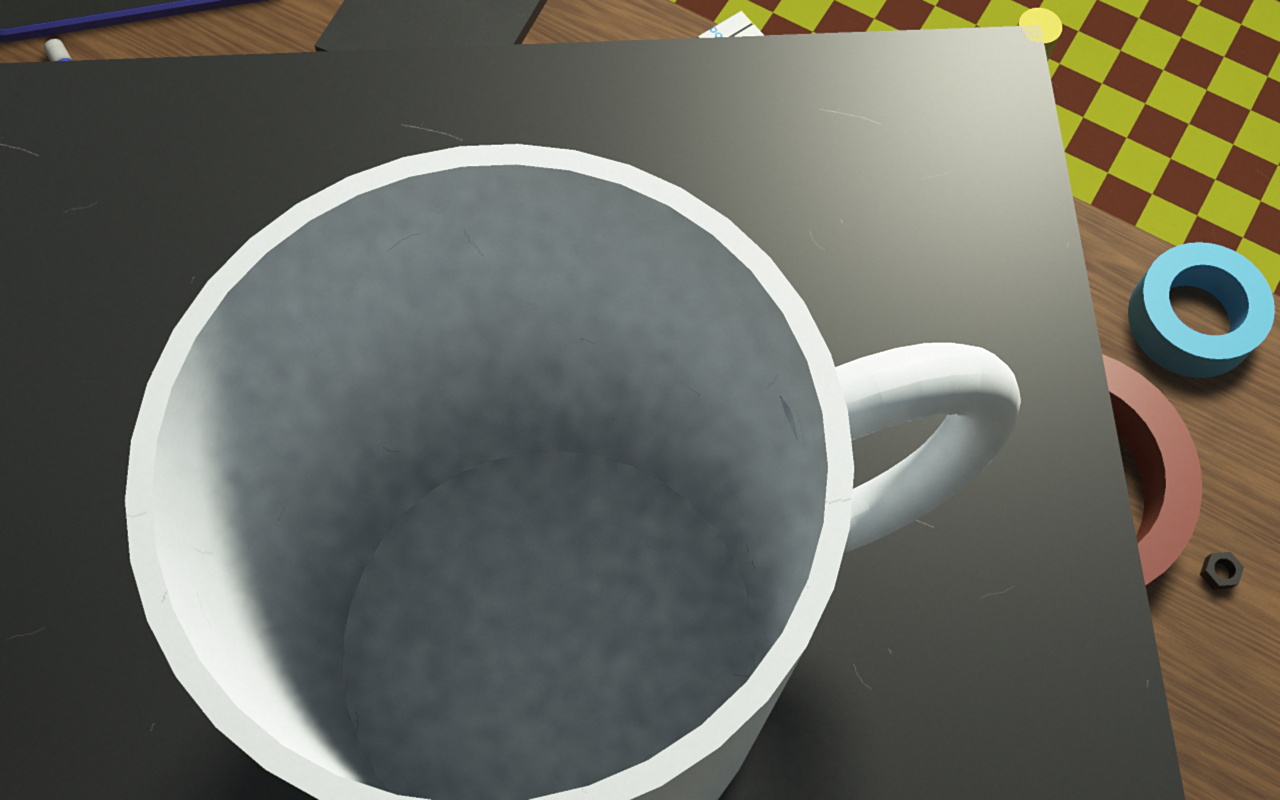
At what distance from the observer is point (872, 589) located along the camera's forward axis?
26.7 centimetres

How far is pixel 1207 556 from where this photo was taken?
523mm

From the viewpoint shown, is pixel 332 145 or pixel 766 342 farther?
pixel 332 145

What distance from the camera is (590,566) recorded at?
264 mm

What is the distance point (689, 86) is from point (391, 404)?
0.123m

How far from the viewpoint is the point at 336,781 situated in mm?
145

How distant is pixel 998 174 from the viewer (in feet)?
0.991

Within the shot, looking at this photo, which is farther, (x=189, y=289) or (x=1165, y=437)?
(x=1165, y=437)

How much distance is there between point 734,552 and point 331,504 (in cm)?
7.7

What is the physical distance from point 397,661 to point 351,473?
44mm

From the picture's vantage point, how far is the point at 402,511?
0.267m

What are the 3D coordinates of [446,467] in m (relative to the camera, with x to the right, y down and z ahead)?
(-0.038, 0.013, 0.265)

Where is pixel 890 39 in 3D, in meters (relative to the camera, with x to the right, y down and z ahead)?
(0.058, -0.084, 0.316)

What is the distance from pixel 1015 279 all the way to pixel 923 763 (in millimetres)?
105

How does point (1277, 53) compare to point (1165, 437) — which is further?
point (1277, 53)

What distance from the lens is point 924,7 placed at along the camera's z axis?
1505 millimetres

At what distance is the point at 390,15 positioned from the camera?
2.012 ft
